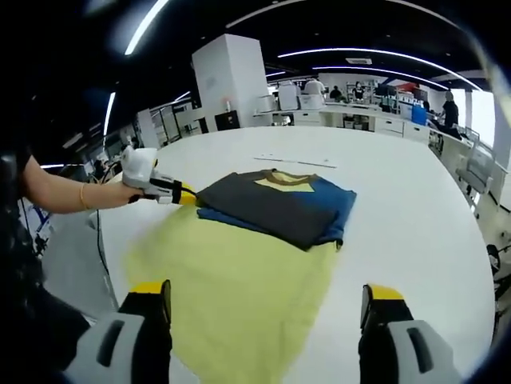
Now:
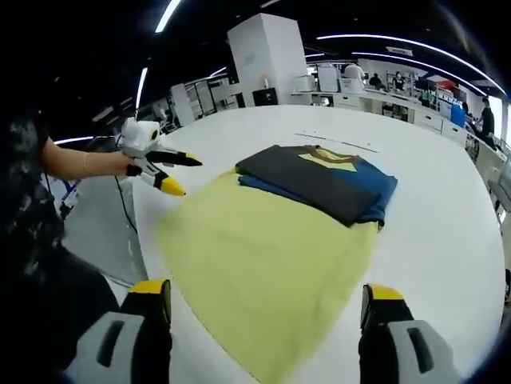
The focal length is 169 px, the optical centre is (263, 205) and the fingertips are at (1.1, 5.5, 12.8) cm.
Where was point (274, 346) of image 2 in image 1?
[245, 373]
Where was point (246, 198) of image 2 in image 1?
[206, 232]
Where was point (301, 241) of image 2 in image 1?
[259, 270]
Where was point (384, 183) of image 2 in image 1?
[342, 199]
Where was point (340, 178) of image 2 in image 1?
[296, 200]
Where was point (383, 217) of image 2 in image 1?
[342, 235]
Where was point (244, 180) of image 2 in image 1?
[202, 213]
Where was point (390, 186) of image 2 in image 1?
[348, 202]
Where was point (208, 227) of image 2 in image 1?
[172, 264]
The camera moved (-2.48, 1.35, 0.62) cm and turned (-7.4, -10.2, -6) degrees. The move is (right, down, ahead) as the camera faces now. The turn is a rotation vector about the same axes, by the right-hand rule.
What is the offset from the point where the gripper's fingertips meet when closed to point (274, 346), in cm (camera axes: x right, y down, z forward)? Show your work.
Same point in image 1: (245, 373)
Lens distortion: too large to triangulate
Estimated depth ≈ 12.3 cm
Right of the camera ≈ 1.1 cm
Down from the camera ≈ 13.9 cm
Offset = (right, down, depth) − fingertips = (1.1, 13.9, 12.3) − (1.1, 5.5, 12.8) = (0.0, 8.4, -0.5) cm
Between the fingers? no
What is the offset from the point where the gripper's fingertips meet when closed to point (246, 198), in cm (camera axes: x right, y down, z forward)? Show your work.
Same point in image 1: (206, 232)
Lens distortion: too large to triangulate
Estimated depth ≈ 31.3 cm
Right of the camera = (x − centre x) × depth ÷ focal length = (246 − 263) × 31.3 ÷ 169 = -3.1 cm
Down from the camera = (y − centre y) × depth ÷ focal length = (198 − 205) × 31.3 ÷ 169 = -1.3 cm
Offset = (right, down, depth) − fingertips = (-3.1, -1.3, 31.3) − (1.1, 5.5, 12.8) = (-4.2, -6.8, 18.5) cm
Between the fingers? no
